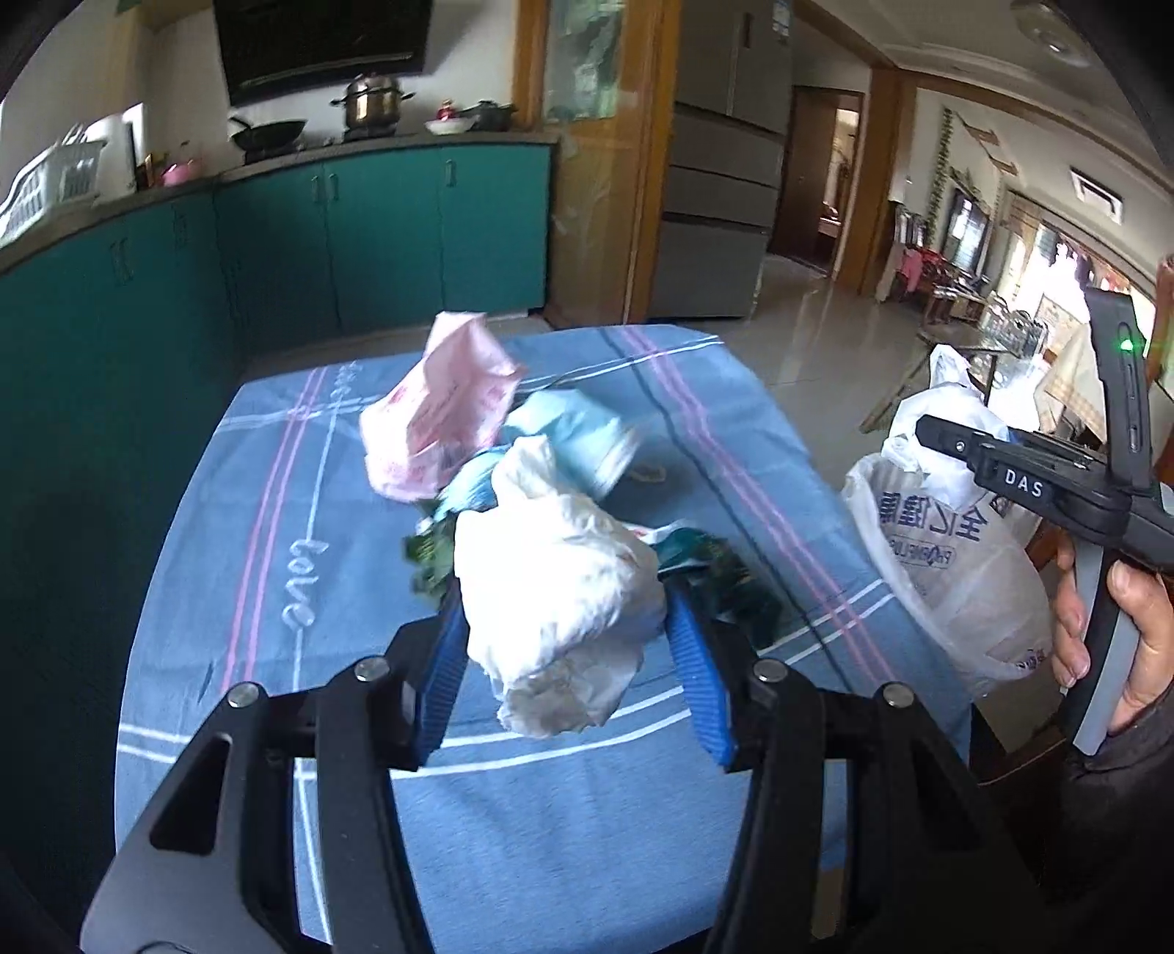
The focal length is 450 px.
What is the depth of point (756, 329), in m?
2.03
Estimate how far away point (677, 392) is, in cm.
40.7
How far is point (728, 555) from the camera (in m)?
0.20
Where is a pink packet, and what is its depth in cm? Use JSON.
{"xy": [441, 410], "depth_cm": 29.7}
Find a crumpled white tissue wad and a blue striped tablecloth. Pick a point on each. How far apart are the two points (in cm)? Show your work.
Crumpled white tissue wad: at (558, 587), depth ≈ 9.7 cm
Blue striped tablecloth: at (242, 530), depth ≈ 26.0 cm
Gap in the image plane ≈ 23.1 cm
Depth gap = 26.0 − 9.7 = 16.3 cm
Distance = √(gap in the image plane² + depth gap²) = √(23.1² + 16.3²) = 28.3 cm
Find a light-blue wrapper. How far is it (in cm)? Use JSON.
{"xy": [580, 432], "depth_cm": 25.8}
